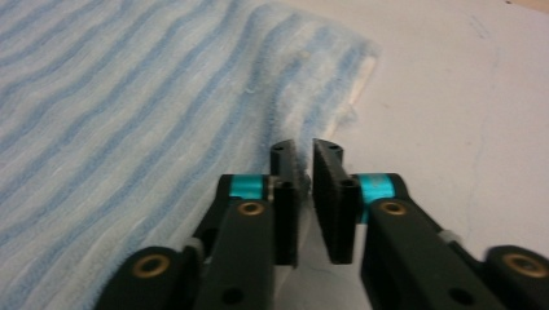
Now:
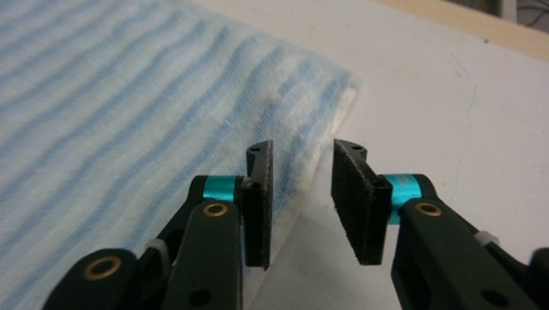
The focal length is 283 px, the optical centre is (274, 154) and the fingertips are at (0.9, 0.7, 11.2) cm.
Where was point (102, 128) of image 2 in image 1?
[124, 104]
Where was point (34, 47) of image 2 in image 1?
[44, 24]
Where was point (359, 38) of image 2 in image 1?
[377, 6]
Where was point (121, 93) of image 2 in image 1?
[137, 67]
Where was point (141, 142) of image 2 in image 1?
[165, 117]
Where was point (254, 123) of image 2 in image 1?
[273, 89]
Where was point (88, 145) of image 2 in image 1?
[111, 121]
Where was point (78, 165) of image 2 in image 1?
[103, 142]
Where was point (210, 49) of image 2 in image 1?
[223, 20]
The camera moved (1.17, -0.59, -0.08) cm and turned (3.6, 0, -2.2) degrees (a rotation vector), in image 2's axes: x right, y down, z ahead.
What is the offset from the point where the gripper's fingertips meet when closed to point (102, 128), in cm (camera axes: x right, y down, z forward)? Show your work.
Same point in image 1: (124, 104)
Lens distortion: small
Corrected for the turn = (124, 104) rotated by (-3.6, 0, 2.2) degrees = (127, 117)
Shift in x = 127 − 102 = 25 px
Pixels from centre = 127 − 274 = -147 px
Depth = (focal length × move right − pixels from centre × move ahead) / shift = (283 × 1.17 − (-147) × (-0.08)) / 25 = (331.11 − 11.76) / 25 = 319.35 / 25 = 12.8 cm
Right of the camera = (x − centre x) × depth / focal length = (102 − 274) × 12.8 / 283 = -7.8 cm
Down from the camera = (y − centre y) × depth / focal length = (128 − 154) × 12.8 / 283 = -1.2 cm
Offset = (right, down, depth) − fingertips = (-7.8, -1.2, 12.8) − (0.9, 0.7, 11.2) = (-8.7, -1.9, 1.6) cm
Would the fingertips close on that exact spot? no
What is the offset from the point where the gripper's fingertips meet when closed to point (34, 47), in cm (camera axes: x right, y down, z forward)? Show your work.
Same point in image 1: (44, 24)
Lens distortion: small
Corrected for the turn = (44, 24) rotated by (-3.6, 0, 2.2) degrees = (55, 37)
Shift in x = 55 − 34 = 21 px
Pixels from centre = 55 − 274 = -219 px
Depth = (focal length × move right − pixels from centre × move ahead) / shift = (283 × 1.17 − (-219) × (-0.08)) / 21 = (331.11 − 17.52) / 21 = 313.59 / 21 = 14.9 cm
Right of the camera ≈ -12.8 cm
Down from the camera ≈ -5.8 cm
Offset = (right, down, depth) − fingertips = (-12.8, -5.8, 14.9) − (0.9, 0.7, 11.2) = (-13.7, -6.5, 3.7) cm
Would the fingertips close on that exact spot? no
